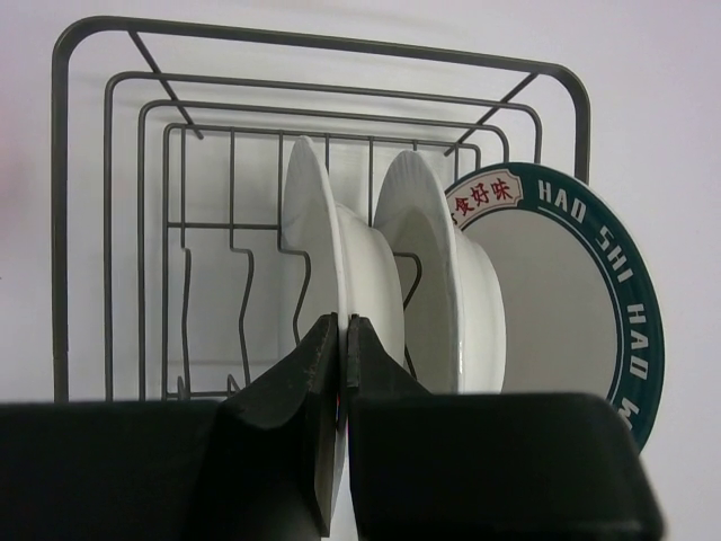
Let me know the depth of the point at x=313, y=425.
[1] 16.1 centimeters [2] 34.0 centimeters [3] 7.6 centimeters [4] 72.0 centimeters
[3] 7.6 centimeters

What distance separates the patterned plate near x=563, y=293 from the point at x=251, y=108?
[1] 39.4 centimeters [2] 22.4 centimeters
[2] 22.4 centimeters

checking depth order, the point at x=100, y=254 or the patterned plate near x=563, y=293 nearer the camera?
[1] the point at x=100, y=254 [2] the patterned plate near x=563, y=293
[2] the patterned plate near x=563, y=293

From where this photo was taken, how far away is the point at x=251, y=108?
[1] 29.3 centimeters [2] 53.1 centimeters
[1] 29.3 centimeters

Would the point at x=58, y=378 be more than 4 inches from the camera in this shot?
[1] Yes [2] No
[1] Yes

